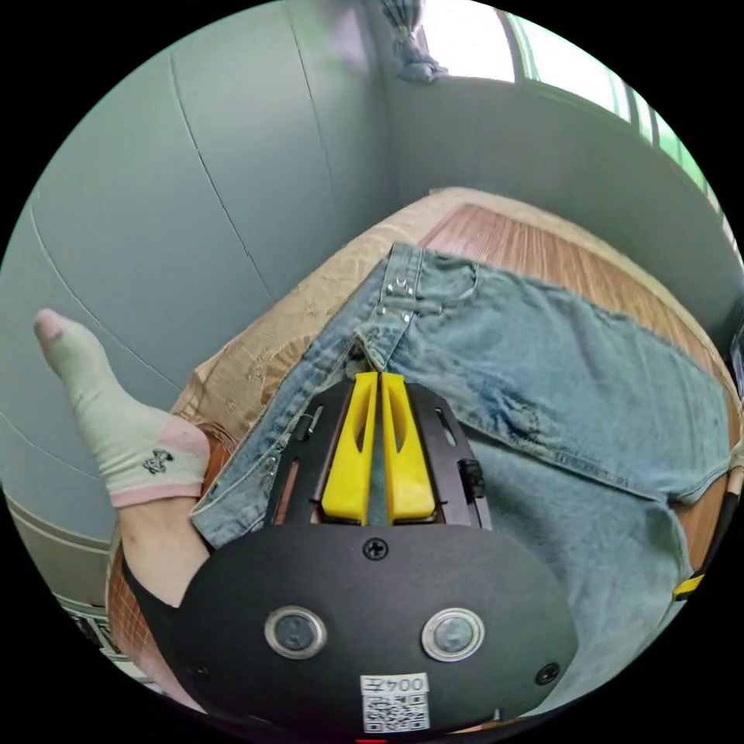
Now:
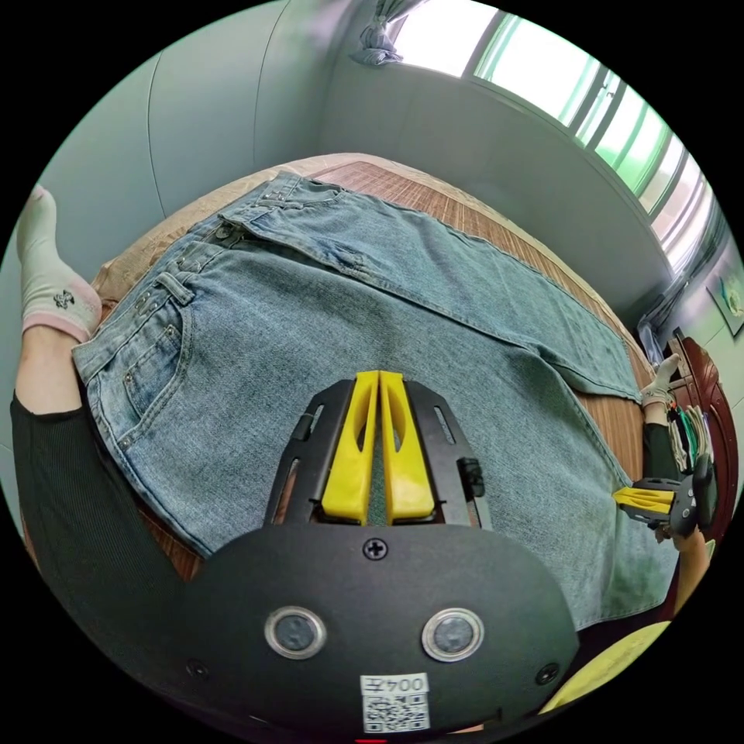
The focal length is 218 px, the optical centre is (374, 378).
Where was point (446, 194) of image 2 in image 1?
[563, 237]
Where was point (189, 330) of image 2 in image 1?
hidden
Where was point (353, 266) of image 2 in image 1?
[528, 437]
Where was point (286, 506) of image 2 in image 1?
on the gripper
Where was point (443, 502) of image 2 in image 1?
on the gripper
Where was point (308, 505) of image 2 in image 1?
on the gripper
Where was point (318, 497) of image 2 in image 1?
on the gripper
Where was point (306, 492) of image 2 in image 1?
on the gripper
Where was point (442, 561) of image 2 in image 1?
on the gripper
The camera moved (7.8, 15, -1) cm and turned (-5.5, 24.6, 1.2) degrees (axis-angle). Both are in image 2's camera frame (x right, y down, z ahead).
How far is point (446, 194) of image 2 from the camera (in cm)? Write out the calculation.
Same point in image 1: (563, 237)
Lens distortion: too large to triangulate
Depth by eye ≈ 51.4 cm
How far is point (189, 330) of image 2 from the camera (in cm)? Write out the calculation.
Same point in image 1: hidden, so can't triangulate
Depth by eye ≈ 14.3 cm
